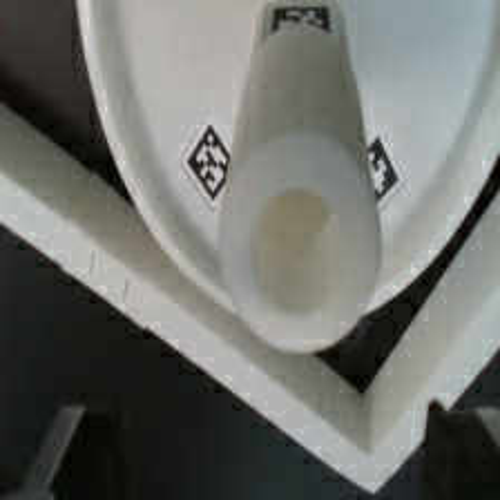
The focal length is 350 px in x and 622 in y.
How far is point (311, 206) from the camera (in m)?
0.116
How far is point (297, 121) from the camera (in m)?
0.087
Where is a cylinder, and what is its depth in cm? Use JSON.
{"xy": [300, 231], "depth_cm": 11.6}
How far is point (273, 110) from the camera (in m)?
0.092
